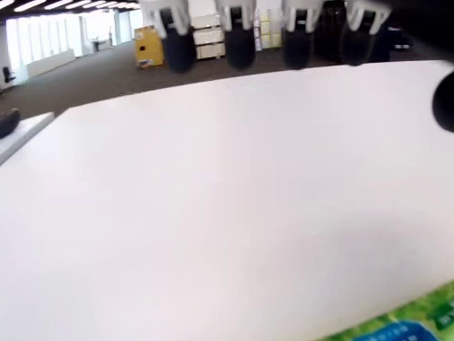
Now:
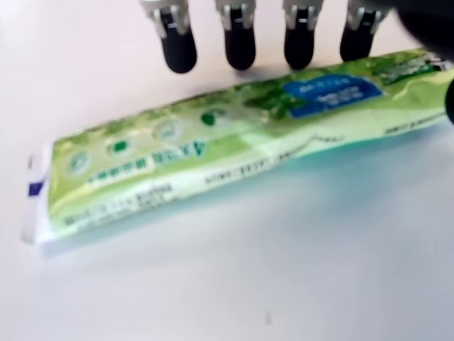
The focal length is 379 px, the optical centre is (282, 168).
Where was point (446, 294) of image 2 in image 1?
out of view
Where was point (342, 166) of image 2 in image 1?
out of view
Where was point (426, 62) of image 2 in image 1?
out of view
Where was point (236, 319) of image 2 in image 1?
out of view
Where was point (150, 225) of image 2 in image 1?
out of view
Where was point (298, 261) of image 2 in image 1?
out of view
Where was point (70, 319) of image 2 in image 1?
out of view
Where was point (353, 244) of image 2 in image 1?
out of view
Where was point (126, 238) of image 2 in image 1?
out of view
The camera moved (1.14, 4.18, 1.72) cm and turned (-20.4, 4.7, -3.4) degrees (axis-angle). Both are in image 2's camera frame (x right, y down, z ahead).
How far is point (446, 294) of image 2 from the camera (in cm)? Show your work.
In image 1: out of view, so can't triangulate
Depth: about 8.7 cm
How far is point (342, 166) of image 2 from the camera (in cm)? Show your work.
In image 1: out of view, so can't triangulate
Depth: about 11.4 cm
